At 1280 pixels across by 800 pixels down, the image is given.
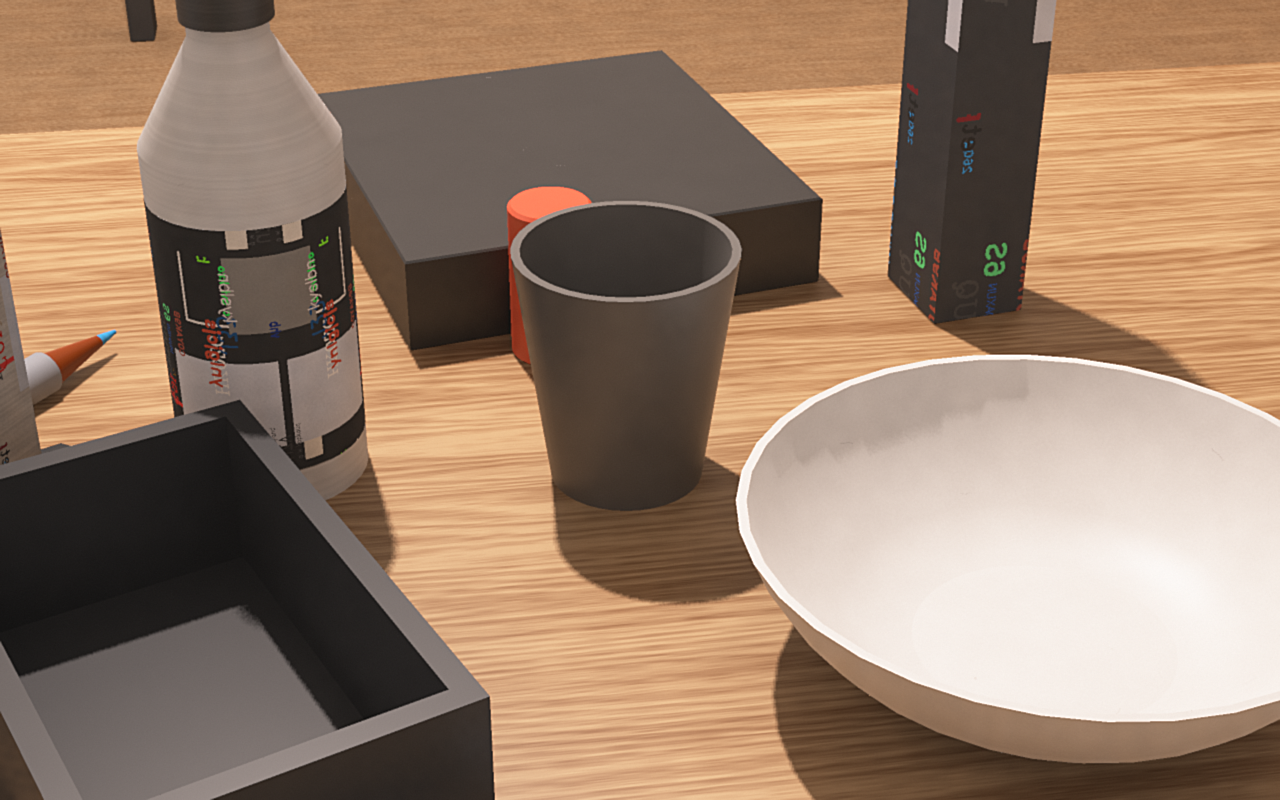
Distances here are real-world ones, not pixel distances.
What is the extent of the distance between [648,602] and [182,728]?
0.15m

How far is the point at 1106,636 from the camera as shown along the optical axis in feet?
1.94

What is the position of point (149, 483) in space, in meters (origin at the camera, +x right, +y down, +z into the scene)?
(-0.152, 0.026, 0.598)

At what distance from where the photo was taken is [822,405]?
24.47 inches

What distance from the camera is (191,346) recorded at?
0.63m

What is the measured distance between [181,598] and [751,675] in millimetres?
182

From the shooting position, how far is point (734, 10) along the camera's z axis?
3825 mm

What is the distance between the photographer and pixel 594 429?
0.64 metres

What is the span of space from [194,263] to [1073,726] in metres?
0.31

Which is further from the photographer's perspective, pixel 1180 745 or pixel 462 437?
pixel 462 437

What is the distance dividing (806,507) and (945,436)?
0.212 feet

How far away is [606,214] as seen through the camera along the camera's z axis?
26.32 inches

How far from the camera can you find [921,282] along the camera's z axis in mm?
779

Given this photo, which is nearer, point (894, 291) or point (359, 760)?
point (359, 760)

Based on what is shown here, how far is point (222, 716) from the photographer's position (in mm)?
559

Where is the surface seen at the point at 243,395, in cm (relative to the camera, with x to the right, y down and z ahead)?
(-13.0, -0.1, 63.3)

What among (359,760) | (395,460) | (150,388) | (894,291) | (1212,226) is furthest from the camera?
(1212,226)
